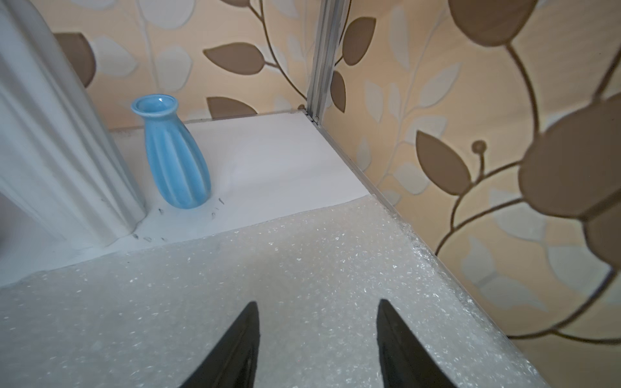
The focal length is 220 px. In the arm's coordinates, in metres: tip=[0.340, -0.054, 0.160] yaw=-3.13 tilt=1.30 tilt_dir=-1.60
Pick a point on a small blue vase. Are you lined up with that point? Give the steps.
Small blue vase: pixel (174, 157)
Going straight down, the gripper lands at: (290, 382)
Offset right in the image ≈ -0.152 m
Offset up in the image ≈ 0.169 m
Image right, in the arm's axes = (cos(yaw), sin(yaw)) = (cos(-3.13), sin(-3.13)) = (-1.000, -0.012)
Image up, in the arm's axes = (-sin(yaw), cos(yaw)) = (0.012, -1.000)
Move = offset right × image right + offset up × image up = -0.152 × (-1.000, -0.012) + 0.169 × (0.012, -1.000) = (0.154, -0.167) m
Goal = tip + move = (0.340, -0.054) + (0.154, -0.167) = (0.494, -0.221) m
Distance to move = √(0.154² + (-0.167)²) = 0.227 m
Lined up (within 0.02 m)? 0.227 ≥ 0.02, so no
